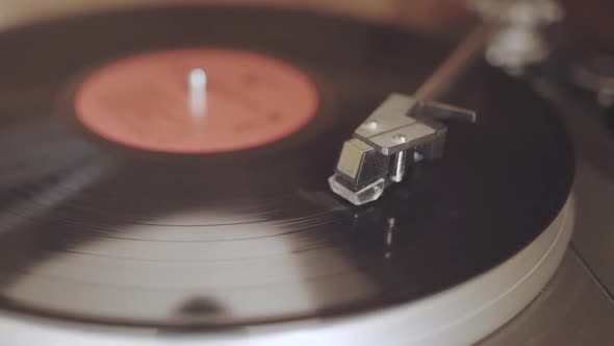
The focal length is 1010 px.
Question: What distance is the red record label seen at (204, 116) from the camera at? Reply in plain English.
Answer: Looks like 16 inches.

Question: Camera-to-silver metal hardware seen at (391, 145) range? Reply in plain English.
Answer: 12 inches.

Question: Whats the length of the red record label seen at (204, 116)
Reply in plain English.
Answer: Roughly 4 inches at its longest.

